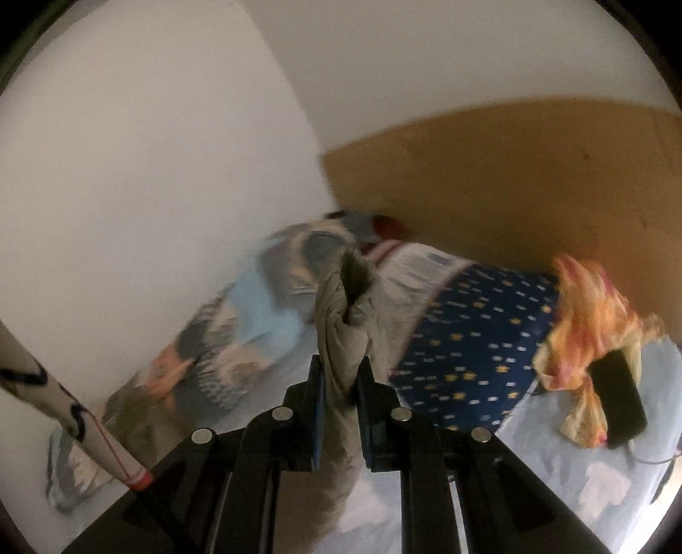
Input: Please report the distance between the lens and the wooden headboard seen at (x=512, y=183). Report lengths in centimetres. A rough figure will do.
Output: 34cm.
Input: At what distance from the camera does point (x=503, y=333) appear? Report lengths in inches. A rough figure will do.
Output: 12in.
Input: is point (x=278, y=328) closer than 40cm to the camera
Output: No.
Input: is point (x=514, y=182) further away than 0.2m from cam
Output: Yes.
